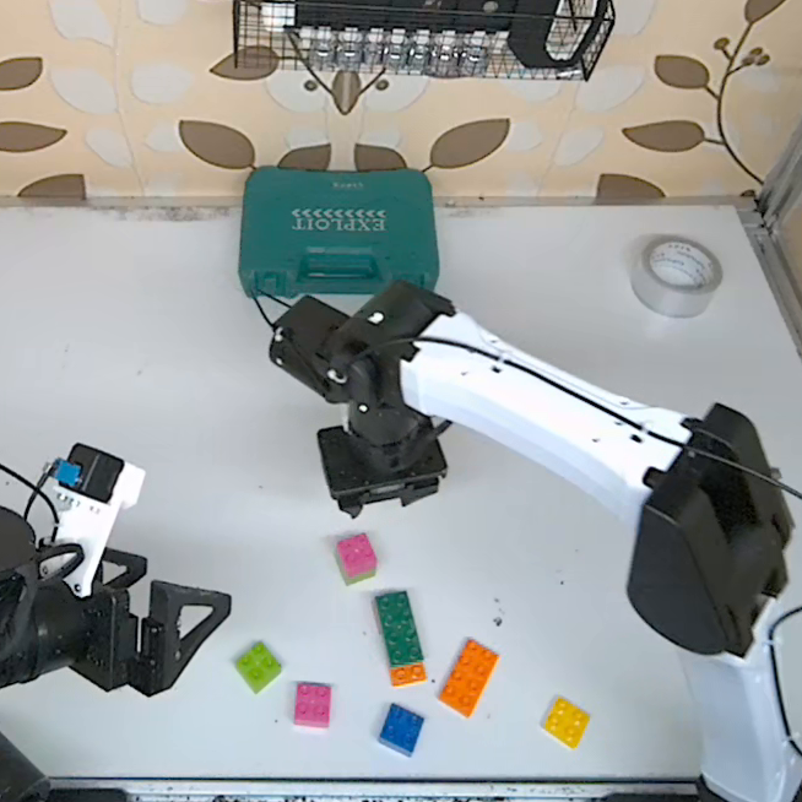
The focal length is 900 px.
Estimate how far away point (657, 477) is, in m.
0.509
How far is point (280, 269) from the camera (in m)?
1.088
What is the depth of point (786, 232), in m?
1.257
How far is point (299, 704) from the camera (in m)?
0.815
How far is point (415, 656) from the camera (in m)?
0.841
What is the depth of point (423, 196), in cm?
119.0
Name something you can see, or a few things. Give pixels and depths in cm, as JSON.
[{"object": "long orange lego brick", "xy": [469, 670], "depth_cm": 84.3}, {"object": "yellow lego brick", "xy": [564, 720], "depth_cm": 81.4}, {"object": "blue lego brick", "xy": [400, 727], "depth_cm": 80.1}, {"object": "black white tool in basket", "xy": [556, 9], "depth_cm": 85.2}, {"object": "clear tape roll", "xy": [675, 275], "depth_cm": 114.5}]
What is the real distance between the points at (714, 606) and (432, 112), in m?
0.764
